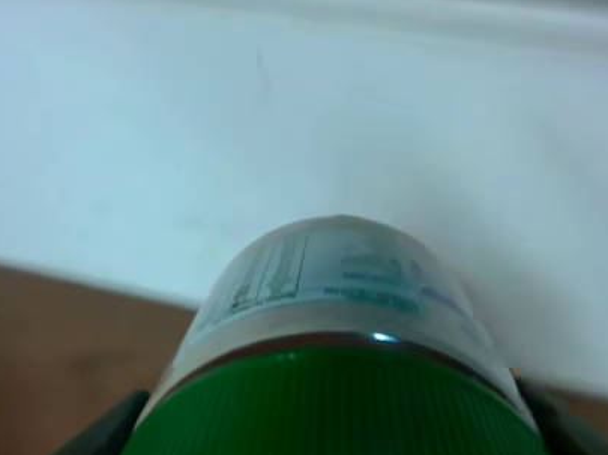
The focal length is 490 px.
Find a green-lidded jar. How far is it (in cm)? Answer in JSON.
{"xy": [337, 413], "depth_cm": 5.9}
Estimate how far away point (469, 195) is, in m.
0.36
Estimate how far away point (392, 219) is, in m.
0.40
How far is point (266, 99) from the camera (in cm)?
34.3
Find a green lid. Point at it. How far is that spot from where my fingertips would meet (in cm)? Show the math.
Where the fingertips would meet: at (323, 430), depth ≈ 9.5 cm
Green lid: at (314, 434), depth ≈ 5.6 cm
Ahead = object depth − fingertip depth = 5.6 − 9.5 = -3.9 cm
Right of the fingertips ≈ -0.1 cm
Down from the fingertips ≈ -1.4 cm
Straight-line distance = √(ahead² + right² + down²) = √((-3.9)² + (-0.1)² + (-1.4)²) = 4.1 cm
